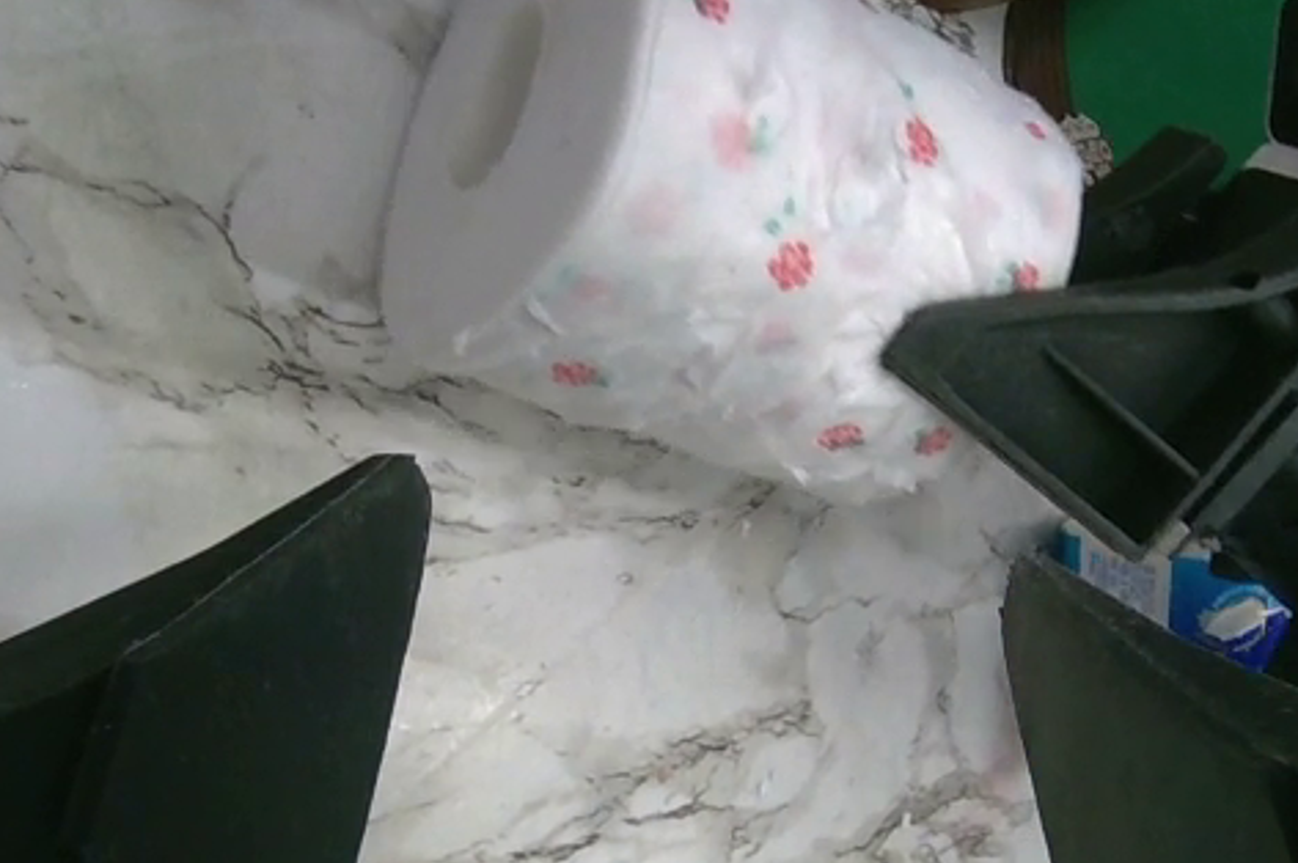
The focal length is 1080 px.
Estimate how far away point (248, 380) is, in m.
0.241
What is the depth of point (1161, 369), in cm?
24.2
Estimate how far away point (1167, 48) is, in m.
0.396
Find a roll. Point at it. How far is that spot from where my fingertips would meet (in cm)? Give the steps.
Where the fingertips would meet: at (700, 580), depth ≈ 14.9 cm
Roll: at (694, 171), depth ≈ 18.0 cm
Ahead = object depth - fingertip depth = 18.0 - 14.9 = 3.1 cm
Right of the fingertips ≈ -0.2 cm
Down from the fingertips ≈ -6.4 cm
Straight-line distance = sqrt(ahead^2 + right^2 + down^2) = sqrt(3.1^2 + (-0.2)^2 + (-6.4)^2) = 7.1 cm
